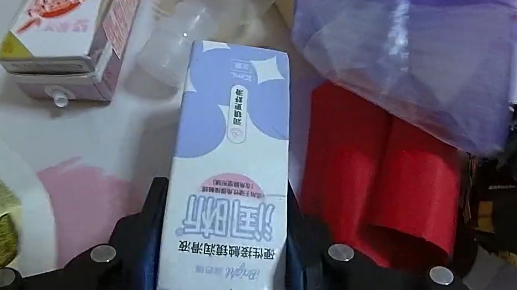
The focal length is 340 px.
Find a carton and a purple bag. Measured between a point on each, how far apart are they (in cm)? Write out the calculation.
Carton: at (221, 260), depth ≈ 8.3 cm
Purple bag: at (409, 20), depth ≈ 9.7 cm
Gap across the image ≈ 9.2 cm
Depth gap = 9.7 - 8.3 = 1.4 cm
Distance = sqrt(gap across the image^2 + depth gap^2) = sqrt(9.2^2 + 1.4^2) = 9.3 cm
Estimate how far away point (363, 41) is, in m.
0.102
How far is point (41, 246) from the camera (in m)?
0.116
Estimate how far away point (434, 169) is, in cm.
9.4
